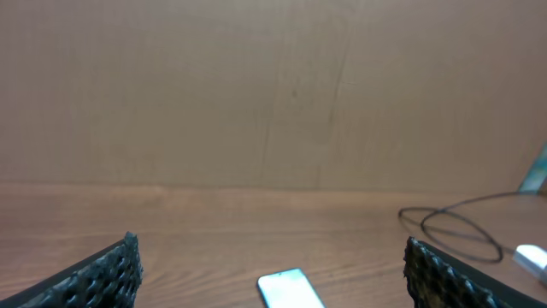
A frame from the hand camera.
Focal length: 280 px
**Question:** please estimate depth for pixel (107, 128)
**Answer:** About 0.572 m

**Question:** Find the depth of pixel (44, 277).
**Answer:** About 0.375 m

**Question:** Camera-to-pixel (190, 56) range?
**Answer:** About 0.551 m

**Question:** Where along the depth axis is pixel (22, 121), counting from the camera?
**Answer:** About 0.540 m

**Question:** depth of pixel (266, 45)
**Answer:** About 0.570 m

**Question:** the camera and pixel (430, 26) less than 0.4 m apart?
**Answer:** No

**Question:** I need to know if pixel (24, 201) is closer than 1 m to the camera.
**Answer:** Yes

